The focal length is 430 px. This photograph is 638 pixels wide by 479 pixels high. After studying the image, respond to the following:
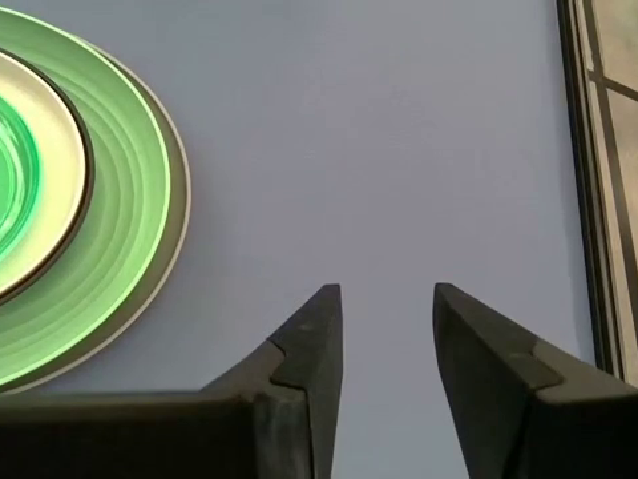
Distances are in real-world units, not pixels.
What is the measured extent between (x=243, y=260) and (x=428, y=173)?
0.665 ft

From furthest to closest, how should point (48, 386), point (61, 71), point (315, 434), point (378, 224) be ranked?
1. point (378, 224)
2. point (61, 71)
3. point (48, 386)
4. point (315, 434)

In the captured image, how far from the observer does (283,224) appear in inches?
13.90

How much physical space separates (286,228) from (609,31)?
8.779 feet

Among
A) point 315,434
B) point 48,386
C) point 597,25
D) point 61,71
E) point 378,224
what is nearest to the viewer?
point 315,434

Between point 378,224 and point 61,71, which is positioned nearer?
point 61,71

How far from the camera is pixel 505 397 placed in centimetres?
6.6

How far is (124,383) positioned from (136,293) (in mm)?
59

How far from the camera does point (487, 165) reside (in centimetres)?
44.9

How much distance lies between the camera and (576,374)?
0.061 m

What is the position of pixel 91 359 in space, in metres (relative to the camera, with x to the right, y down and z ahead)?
(-0.144, 0.076, 0.281)

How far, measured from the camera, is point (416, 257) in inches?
15.09

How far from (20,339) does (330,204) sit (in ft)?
0.762

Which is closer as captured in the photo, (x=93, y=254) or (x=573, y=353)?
(x=93, y=254)

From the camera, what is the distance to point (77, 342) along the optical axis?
25.4 centimetres

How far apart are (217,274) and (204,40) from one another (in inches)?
8.36

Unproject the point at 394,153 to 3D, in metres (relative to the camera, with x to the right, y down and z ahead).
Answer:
(0.073, -0.083, 0.413)

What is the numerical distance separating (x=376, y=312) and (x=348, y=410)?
0.261 feet

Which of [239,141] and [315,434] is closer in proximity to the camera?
[315,434]

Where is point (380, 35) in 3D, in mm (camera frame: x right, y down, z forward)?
(67, -219, 459)

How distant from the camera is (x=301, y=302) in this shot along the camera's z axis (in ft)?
1.104

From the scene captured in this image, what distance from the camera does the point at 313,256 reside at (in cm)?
35.2

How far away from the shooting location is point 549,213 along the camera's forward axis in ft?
1.501
